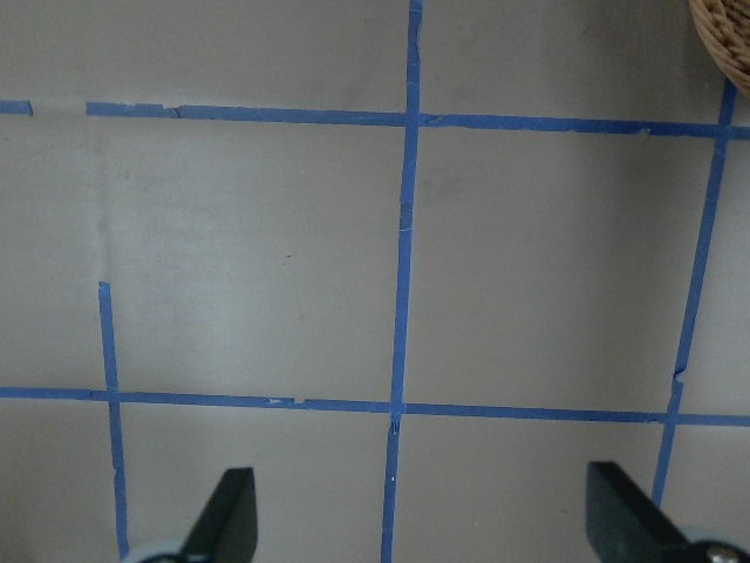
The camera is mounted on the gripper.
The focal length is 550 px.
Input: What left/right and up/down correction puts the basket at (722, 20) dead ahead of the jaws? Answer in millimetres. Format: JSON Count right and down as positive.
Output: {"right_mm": 197, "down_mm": -196}
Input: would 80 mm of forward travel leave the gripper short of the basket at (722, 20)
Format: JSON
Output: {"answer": true}
